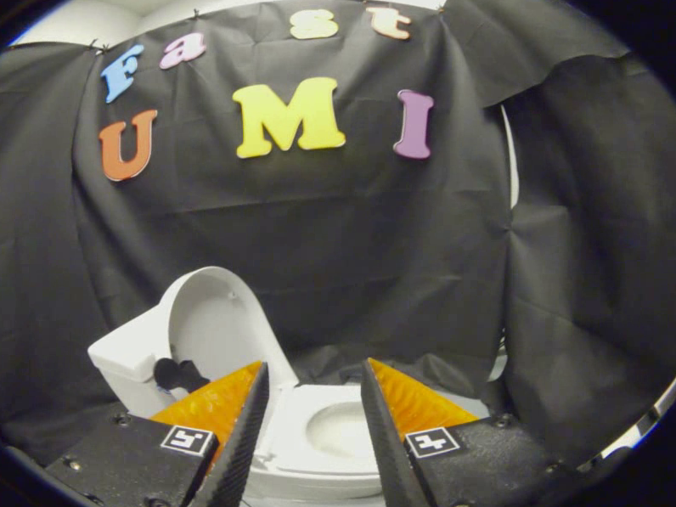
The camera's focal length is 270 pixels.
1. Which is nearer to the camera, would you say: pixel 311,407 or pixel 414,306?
pixel 311,407
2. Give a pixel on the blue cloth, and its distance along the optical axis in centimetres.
This photo doesn't show any blue cloth.
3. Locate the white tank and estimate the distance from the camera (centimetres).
132,363, 25 cm
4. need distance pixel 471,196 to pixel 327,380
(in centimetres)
114 cm
